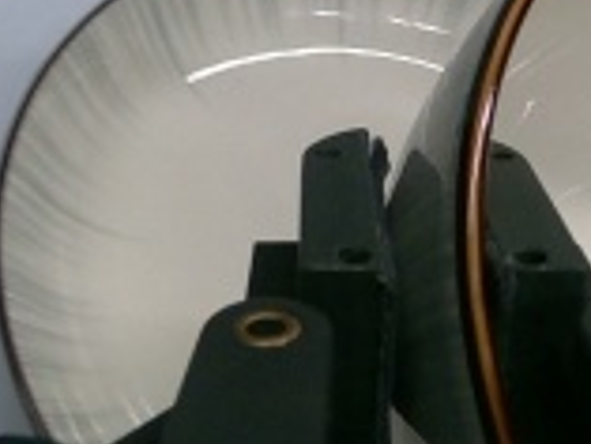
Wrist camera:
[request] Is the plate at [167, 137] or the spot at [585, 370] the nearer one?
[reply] I'd say the spot at [585, 370].
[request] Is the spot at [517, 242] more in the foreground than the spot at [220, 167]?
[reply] Yes
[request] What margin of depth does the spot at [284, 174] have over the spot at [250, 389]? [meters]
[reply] Looks like 0.137 meters.
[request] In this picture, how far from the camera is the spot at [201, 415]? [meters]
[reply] 0.062 meters or so.
